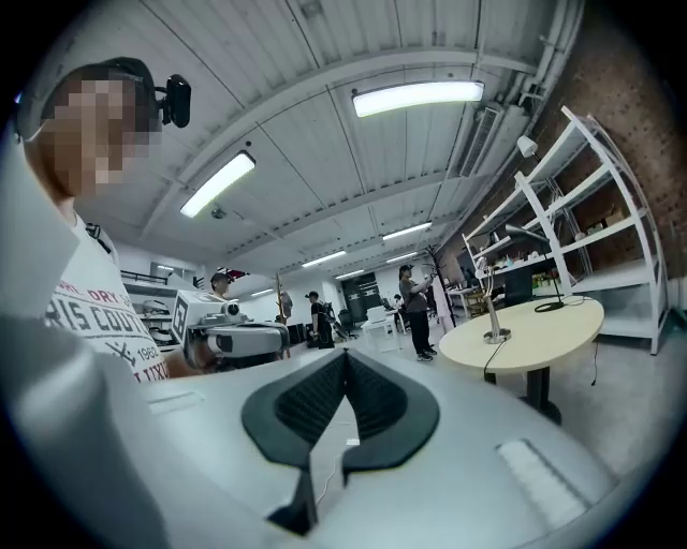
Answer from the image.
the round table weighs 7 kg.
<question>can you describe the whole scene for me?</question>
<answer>it's a fisheye view of a big indoor workspace with a white ceiling and long bright lights. a dark gripper is at the bottom, and a person in a cap and a white printed t-shirt is close by on the left, with a few more people further back. on the right there's a round light-topped table and tall white shelves near a brownish wall.</answer>
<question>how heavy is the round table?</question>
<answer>7 kg</answer>
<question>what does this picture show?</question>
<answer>a wide fisheye shot of an open workshop-like room with several people, a round table, white shelving and a dark gripper up close.</answer>
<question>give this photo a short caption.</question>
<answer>a gripper's-eye view of a busy indoor workspace.</answer>
<question>The spot at column 246, row 277 from the lamp near column 494, row 314, distance?</question>
<answer>6.2 m</answer>
